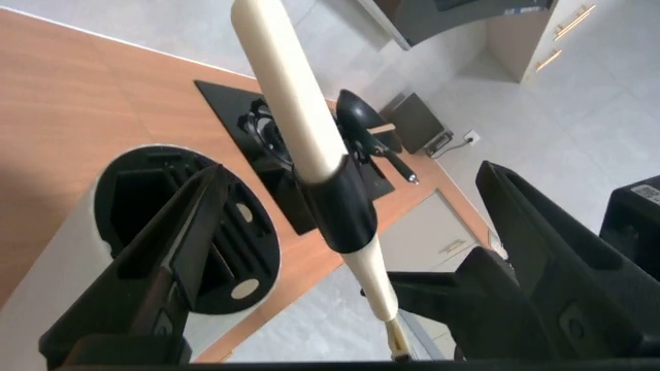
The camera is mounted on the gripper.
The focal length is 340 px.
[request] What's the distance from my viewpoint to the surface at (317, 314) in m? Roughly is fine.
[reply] 1.8
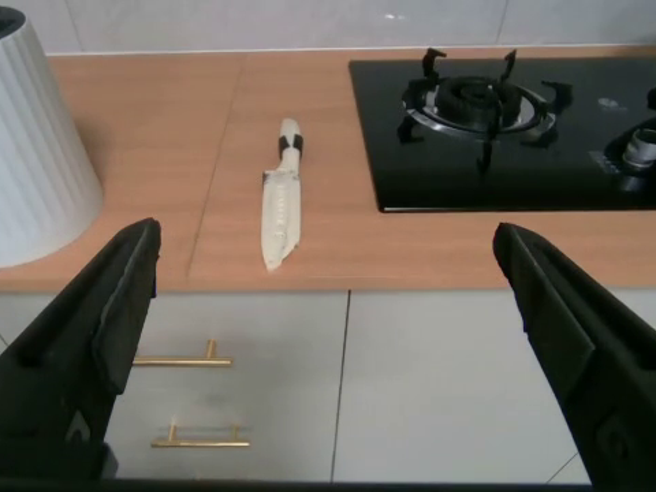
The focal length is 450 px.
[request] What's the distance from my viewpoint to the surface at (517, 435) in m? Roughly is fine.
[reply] 0.8
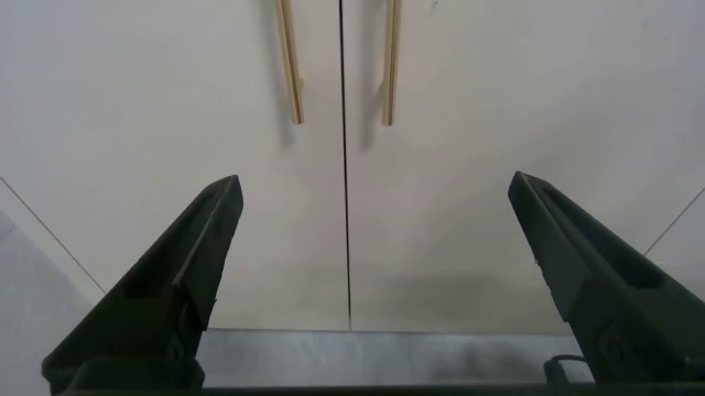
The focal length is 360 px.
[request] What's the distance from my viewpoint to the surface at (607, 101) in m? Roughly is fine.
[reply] 0.3
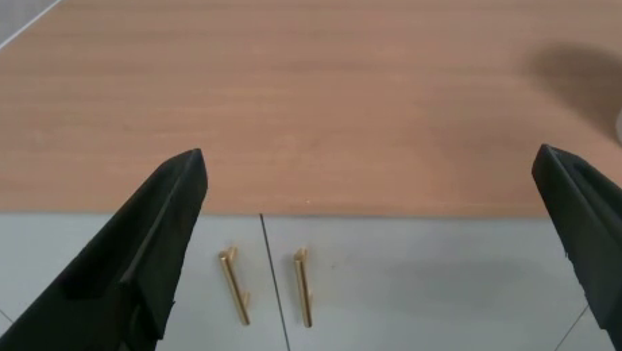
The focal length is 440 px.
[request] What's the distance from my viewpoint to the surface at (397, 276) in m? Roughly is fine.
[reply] 0.5
